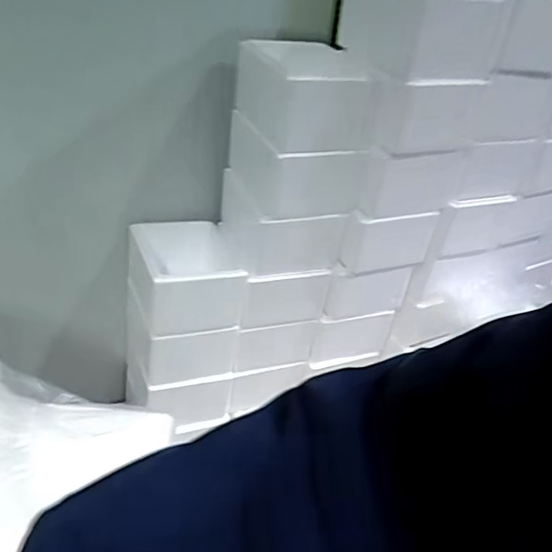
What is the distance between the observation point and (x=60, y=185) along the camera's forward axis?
3.326ft

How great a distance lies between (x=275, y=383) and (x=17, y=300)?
0.565m

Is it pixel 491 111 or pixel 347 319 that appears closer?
pixel 491 111

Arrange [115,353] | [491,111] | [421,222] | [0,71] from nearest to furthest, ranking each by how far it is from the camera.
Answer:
[0,71]
[491,111]
[421,222]
[115,353]

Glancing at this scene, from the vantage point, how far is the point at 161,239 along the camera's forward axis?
41.63 inches

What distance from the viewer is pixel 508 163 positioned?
1.001 metres

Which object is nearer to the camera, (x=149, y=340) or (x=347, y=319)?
(x=149, y=340)

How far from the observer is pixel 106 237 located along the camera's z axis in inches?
44.11

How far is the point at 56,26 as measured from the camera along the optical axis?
0.700 meters

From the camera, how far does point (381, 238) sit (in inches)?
39.50

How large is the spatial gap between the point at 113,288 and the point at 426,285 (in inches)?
26.49

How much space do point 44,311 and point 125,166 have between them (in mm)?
385

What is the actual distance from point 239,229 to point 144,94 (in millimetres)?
307

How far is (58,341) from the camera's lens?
119.8 cm

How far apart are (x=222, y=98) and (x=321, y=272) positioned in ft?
1.187

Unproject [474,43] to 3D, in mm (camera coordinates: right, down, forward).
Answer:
(300, -352, 819)

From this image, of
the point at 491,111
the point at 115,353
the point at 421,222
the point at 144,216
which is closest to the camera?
the point at 491,111

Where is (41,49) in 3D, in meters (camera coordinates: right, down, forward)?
(-0.325, -0.313, 0.750)

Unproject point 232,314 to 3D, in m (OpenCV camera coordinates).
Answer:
(-0.080, 0.072, 1.013)

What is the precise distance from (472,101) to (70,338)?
94.1 cm

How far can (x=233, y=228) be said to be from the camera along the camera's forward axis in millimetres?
1072

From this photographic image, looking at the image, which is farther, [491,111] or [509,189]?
[509,189]

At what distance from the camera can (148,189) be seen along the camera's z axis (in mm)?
1064
